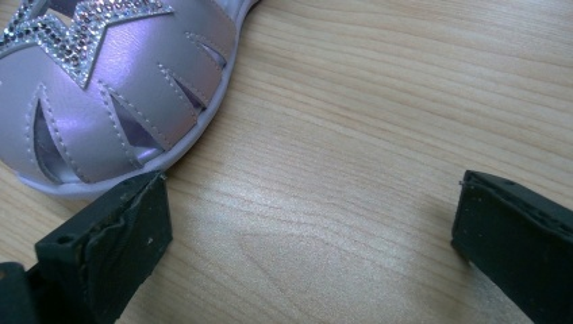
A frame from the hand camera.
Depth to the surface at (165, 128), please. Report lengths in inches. 3.5
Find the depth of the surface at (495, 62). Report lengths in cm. 13.0
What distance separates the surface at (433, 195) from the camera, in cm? 10.4
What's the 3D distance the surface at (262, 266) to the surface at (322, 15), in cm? 11.9
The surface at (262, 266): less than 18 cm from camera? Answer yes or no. Yes
